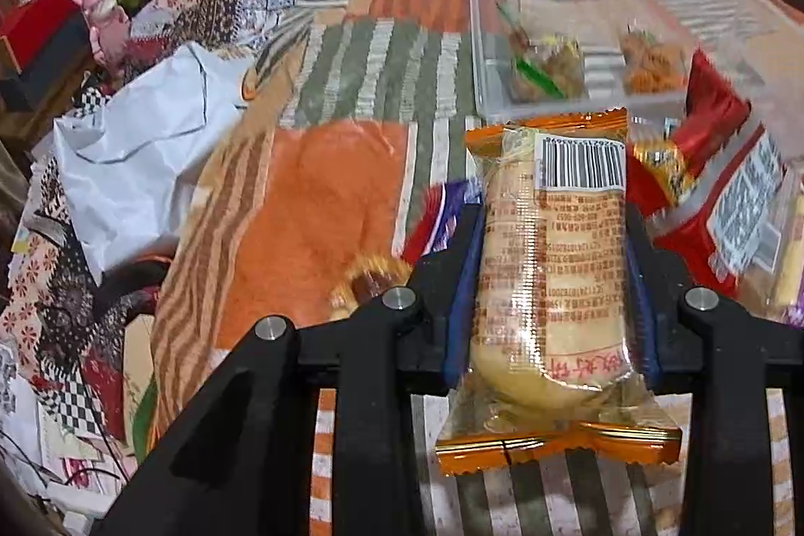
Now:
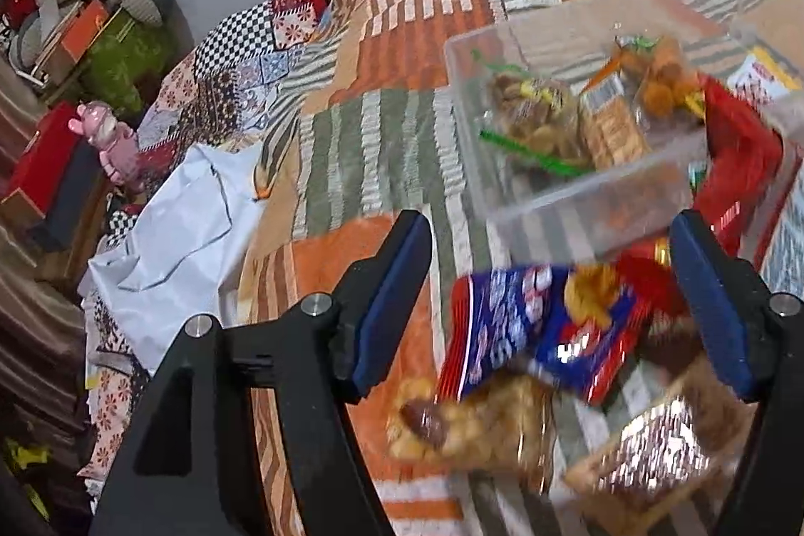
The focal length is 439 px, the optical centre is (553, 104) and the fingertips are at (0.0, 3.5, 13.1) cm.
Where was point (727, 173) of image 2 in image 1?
[700, 115]
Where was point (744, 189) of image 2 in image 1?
[714, 126]
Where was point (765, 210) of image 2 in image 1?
[728, 152]
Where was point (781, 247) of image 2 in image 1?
[736, 192]
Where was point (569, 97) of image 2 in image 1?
[580, 54]
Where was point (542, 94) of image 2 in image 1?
[564, 43]
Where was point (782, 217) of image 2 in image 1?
[741, 168]
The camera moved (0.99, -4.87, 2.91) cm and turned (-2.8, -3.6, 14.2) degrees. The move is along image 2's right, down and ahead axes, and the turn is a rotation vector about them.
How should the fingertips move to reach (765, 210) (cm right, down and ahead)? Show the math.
Match in image 1: (728, 152)
Lens distortion: too large to triangulate
Estimated depth: about 14.9 cm
Right of the camera: about 8.1 cm
Down from the camera: about 4.0 cm
From the fingertips = (right, down, depth) - fingertips = (8.1, 4.0, 14.9) - (0.0, 3.5, 13.1) = (8.1, 0.5, 1.8) cm
Between the fingers? no
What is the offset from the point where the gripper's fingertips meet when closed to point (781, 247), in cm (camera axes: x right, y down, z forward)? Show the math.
Match in image 1: (736, 192)
Lens distortion: too large to triangulate
Estimated depth: about 14.8 cm
Right of the camera: about 8.9 cm
Down from the camera: about 5.6 cm
From the fingertips = (right, down, depth) - fingertips = (8.9, 5.6, 14.8) - (0.0, 3.5, 13.1) = (8.9, 2.1, 1.7) cm
Between the fingers? no
